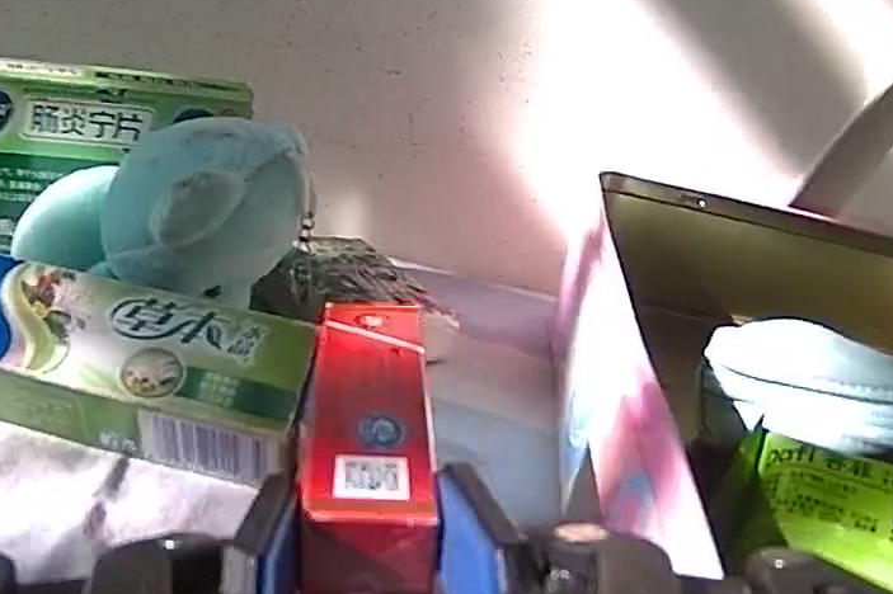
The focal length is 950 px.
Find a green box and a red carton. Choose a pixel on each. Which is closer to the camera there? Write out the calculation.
Green box: pixel (13, 127), depth ≈ 33.4 cm
Red carton: pixel (366, 442), depth ≈ 14.3 cm
Comparison: 14.3 < 33.4
Closer: red carton
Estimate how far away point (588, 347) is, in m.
0.286
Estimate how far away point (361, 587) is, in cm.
12.9
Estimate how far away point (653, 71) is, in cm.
39.2
